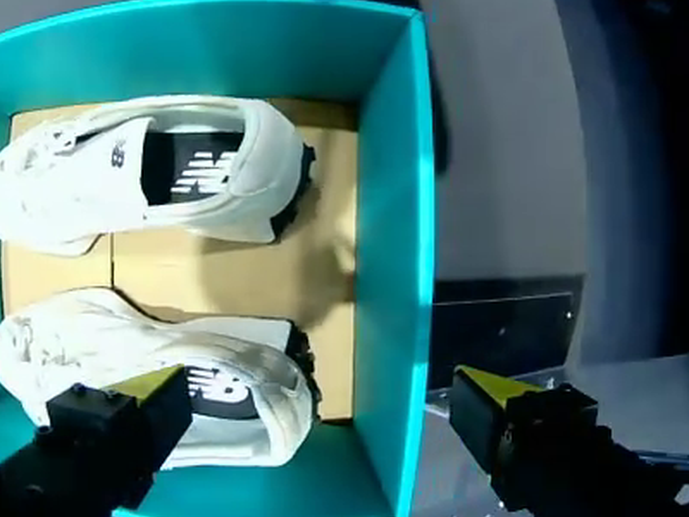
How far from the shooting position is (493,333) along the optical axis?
340mm

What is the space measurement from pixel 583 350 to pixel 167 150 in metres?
0.48

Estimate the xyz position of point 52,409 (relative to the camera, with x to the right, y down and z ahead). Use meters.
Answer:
(-0.067, 0.036, 0.059)

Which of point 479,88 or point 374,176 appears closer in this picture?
point 374,176

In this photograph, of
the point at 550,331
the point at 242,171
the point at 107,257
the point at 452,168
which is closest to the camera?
the point at 242,171

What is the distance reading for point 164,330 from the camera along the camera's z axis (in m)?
0.23

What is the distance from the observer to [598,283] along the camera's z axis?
0.37 m

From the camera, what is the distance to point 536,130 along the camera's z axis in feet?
1.11

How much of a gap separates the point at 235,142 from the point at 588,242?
38.9 cm

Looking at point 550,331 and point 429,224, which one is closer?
point 429,224

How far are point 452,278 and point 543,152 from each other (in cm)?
17.6

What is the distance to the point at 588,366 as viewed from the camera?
1.218 ft

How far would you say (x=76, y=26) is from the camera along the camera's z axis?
0.445 ft

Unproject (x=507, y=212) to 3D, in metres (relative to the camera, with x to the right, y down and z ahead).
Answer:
(0.162, -0.044, 0.336)

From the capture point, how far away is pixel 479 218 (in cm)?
33.0

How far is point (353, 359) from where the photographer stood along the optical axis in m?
0.31

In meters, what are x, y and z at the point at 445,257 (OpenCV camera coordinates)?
(0.092, 0.000, 0.325)

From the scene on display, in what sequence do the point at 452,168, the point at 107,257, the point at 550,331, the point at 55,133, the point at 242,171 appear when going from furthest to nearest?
1. the point at 550,331
2. the point at 452,168
3. the point at 107,257
4. the point at 55,133
5. the point at 242,171

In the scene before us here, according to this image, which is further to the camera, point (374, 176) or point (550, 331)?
point (550, 331)

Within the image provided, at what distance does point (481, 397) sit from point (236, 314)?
0.776 feet

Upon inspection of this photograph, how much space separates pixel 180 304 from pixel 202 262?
1.58 inches

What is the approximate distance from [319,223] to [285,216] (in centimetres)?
3.1

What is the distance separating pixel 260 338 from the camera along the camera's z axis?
0.869 feet
